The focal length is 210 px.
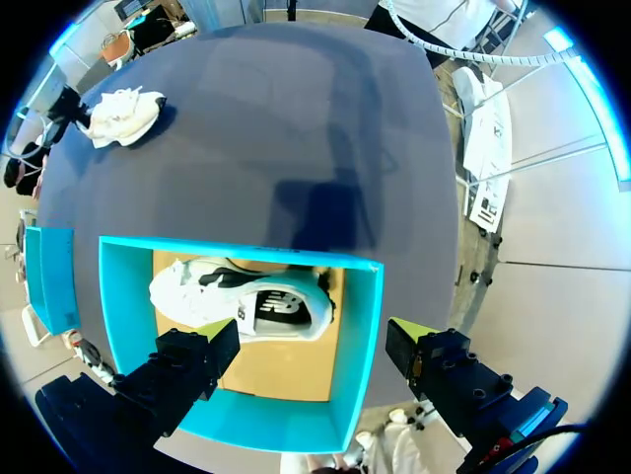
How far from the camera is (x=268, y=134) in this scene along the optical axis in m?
0.331

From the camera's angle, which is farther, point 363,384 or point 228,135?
point 228,135

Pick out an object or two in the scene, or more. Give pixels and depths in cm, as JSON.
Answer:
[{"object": "teal shoebox", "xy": [357, 326], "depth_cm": 24.3}]

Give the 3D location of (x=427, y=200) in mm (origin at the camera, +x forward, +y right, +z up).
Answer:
(349, 215, 77)

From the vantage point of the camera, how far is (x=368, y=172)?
34.2 centimetres

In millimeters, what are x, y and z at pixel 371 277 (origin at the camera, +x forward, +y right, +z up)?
(213, 61, -38)

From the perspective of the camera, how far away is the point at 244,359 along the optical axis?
0.317 meters

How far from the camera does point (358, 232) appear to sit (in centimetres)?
33.9

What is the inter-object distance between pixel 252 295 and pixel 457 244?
1.280 ft

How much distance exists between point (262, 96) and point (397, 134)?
0.278 m

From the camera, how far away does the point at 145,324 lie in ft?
0.890

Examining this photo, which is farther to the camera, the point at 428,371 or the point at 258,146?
the point at 258,146

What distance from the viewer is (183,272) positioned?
253mm

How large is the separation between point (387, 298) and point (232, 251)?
0.273 m

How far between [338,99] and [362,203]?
8.66 inches

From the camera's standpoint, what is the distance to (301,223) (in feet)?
1.092

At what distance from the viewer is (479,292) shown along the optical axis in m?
1.167

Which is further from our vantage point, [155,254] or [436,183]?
[436,183]
